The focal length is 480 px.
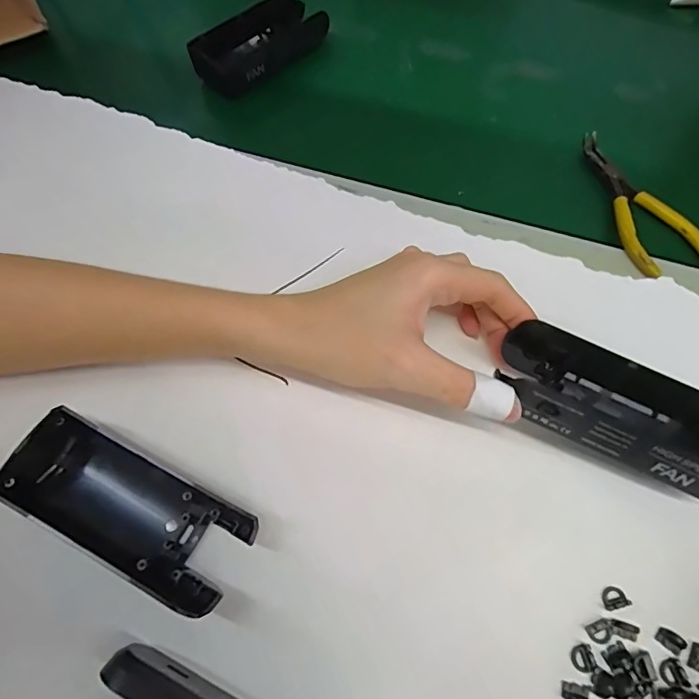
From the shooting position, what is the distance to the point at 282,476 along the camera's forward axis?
0.776 feet

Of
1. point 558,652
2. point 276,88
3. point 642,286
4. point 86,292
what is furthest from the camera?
point 276,88

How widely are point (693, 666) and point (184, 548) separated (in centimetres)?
22.4

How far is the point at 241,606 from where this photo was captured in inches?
8.61

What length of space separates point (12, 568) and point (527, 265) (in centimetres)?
30.0

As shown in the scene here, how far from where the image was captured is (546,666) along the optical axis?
204 millimetres

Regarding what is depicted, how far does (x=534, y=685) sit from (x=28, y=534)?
23.0 cm

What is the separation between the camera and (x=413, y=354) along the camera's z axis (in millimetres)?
205

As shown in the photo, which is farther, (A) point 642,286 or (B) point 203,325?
(A) point 642,286

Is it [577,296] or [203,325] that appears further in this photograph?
[577,296]

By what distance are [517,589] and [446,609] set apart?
33mm

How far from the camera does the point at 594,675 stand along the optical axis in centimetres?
19.9

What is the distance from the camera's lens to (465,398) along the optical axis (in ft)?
0.66

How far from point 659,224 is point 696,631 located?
9.11 inches

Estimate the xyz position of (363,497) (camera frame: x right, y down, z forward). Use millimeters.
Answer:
(8, 71, 237)

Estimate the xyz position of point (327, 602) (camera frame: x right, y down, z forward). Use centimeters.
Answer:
(-0.9, 11.3, 22.2)

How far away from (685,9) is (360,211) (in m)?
0.38

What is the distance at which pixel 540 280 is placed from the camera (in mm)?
283

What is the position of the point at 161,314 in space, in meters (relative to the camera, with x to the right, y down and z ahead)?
(-0.085, -0.017, 0.227)

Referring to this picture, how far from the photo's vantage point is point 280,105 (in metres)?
0.38

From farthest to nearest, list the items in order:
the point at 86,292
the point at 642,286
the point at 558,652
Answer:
the point at 642,286 → the point at 86,292 → the point at 558,652

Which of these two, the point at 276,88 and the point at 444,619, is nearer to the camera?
the point at 444,619

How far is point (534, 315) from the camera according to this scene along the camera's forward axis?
0.753ft
